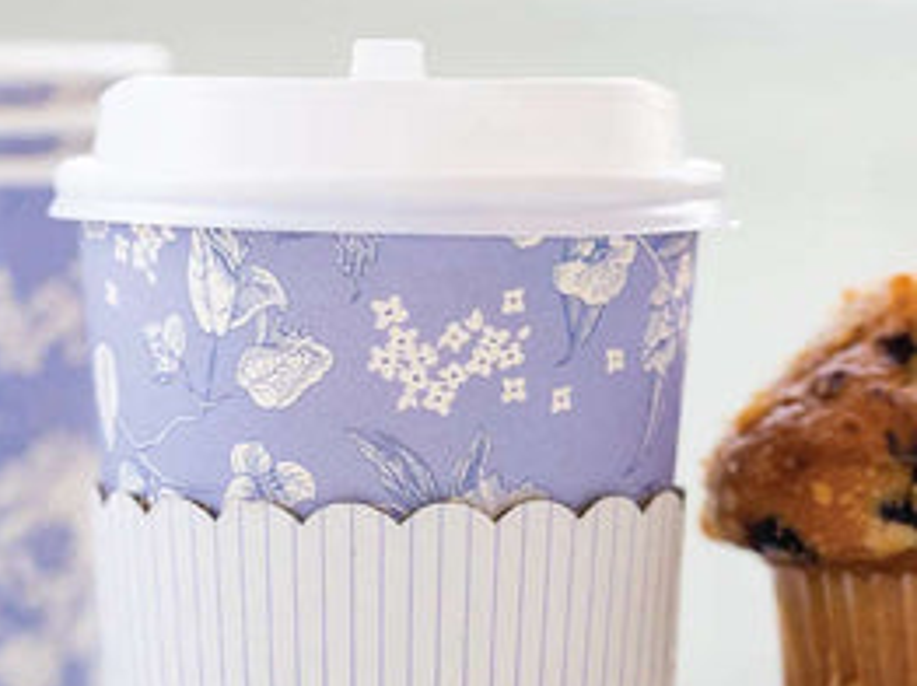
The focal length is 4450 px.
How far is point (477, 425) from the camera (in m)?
0.61
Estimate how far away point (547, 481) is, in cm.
61.4
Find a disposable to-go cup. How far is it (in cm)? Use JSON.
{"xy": [393, 621], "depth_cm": 61.2}
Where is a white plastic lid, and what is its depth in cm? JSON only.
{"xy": [390, 152], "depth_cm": 60.1}
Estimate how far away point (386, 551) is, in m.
0.61
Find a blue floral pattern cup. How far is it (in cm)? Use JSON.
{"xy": [393, 435], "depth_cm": 60.8}
